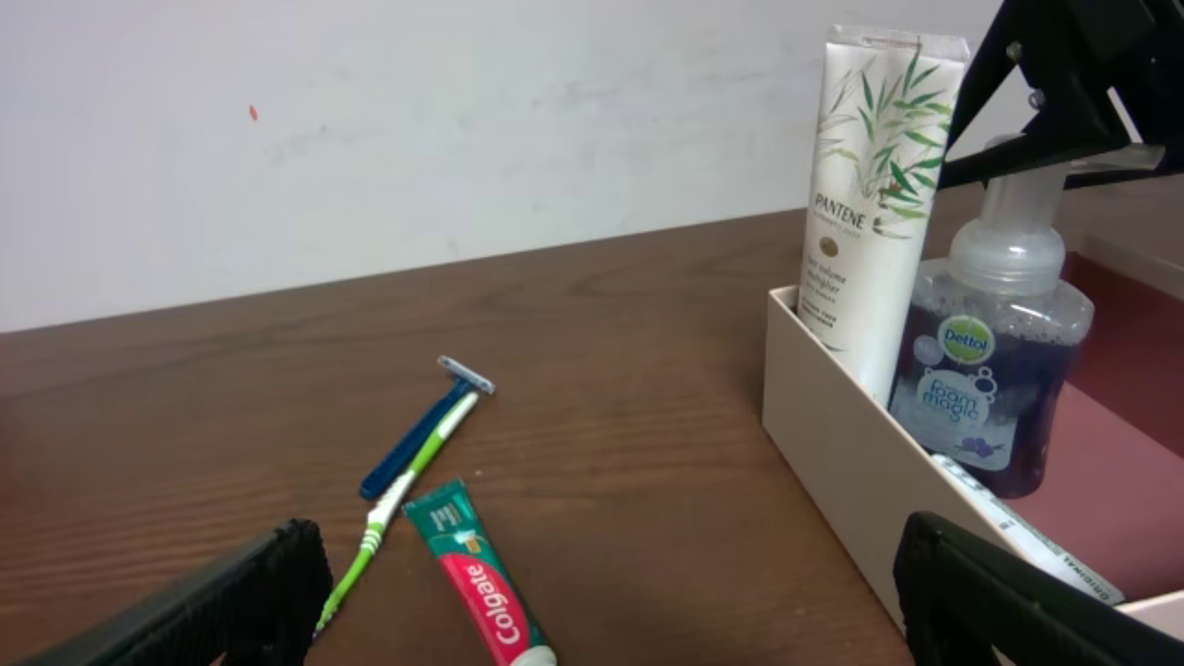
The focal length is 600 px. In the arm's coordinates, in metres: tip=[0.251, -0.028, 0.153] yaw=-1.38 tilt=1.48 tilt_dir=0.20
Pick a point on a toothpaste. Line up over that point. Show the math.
Toothpaste: pixel (478, 596)
Where the gripper would land: below the image
Offset right in the image: about -0.064 m
Offset up in the image: about 0.099 m
Image right, in the arm's axes = (cos(yaw), sin(yaw)) = (cos(-1.38), sin(-1.38)) = (0.190, -0.982)
Image up, in the arm's axes = (-sin(yaw), cos(yaw)) = (0.982, 0.190)
Move = offset right * image right + offset up * image up = -0.064 * (0.190, -0.982) + 0.099 * (0.982, 0.190) = (0.085, 0.082) m
Target = tip + move = (0.251, -0.028) + (0.085, 0.082) = (0.336, 0.054) m
Distance to move = sqrt(0.085^2 + 0.082^2) = 0.118 m
Lined up before moving (within 0.02 m)? 0.118 >= 0.02, so no
